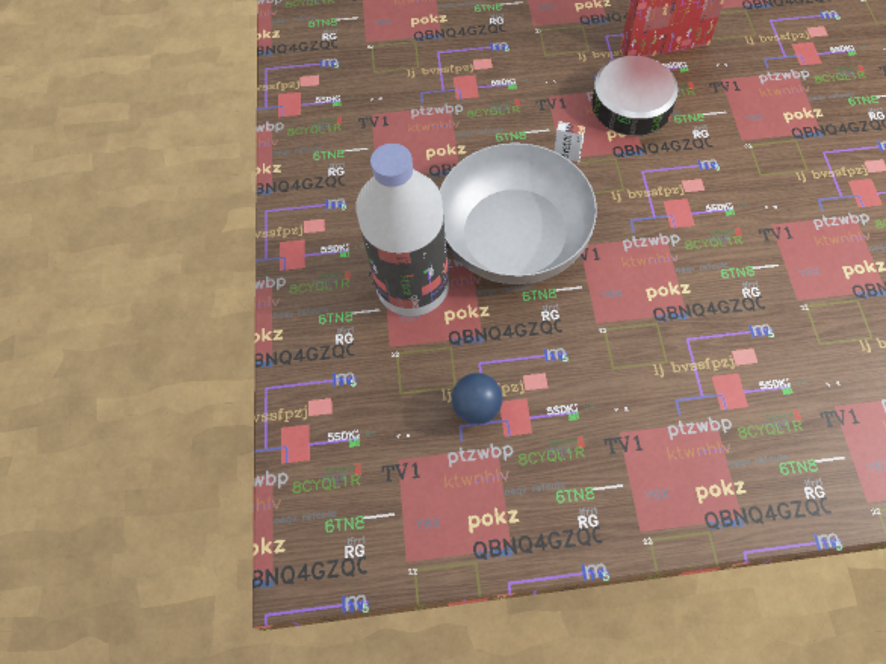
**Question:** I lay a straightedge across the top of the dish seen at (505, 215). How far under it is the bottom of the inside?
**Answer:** About 4.1 cm.

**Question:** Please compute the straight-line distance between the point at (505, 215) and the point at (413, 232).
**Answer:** About 18.2 cm.

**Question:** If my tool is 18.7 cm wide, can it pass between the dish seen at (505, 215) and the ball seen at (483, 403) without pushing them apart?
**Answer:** No.

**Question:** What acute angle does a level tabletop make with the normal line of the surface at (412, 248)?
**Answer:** About 0°.

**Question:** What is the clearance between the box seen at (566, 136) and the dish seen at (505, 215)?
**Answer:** About 1.8 cm.

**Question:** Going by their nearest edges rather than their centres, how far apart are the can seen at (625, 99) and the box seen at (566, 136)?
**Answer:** About 5.1 cm.

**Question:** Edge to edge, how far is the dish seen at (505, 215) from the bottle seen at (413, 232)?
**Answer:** About 0.4 cm.

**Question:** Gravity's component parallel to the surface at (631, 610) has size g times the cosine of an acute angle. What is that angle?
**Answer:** About 90°.

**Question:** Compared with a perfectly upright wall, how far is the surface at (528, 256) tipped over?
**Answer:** About 90°.

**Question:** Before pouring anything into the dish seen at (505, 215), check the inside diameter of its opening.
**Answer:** About 14.5 cm.

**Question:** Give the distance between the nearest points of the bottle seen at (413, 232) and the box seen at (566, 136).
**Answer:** About 16.0 cm.

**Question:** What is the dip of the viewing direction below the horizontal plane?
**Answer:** About 64°.

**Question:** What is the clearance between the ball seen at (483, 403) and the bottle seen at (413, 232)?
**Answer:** About 8.2 cm.

